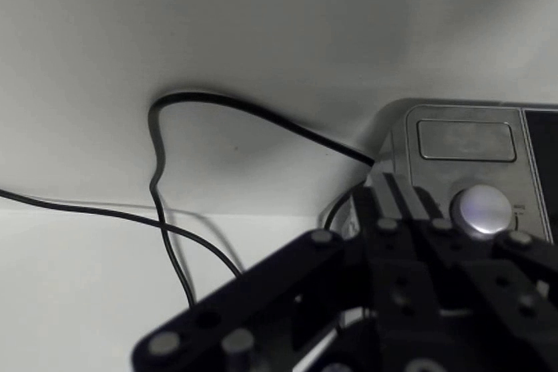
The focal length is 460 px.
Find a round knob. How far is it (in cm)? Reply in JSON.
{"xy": [484, 210], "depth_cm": 25.5}
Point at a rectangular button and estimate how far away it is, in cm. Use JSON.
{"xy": [466, 141], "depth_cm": 28.5}
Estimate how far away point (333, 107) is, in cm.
32.8
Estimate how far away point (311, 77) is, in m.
0.293
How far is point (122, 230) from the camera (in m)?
0.547
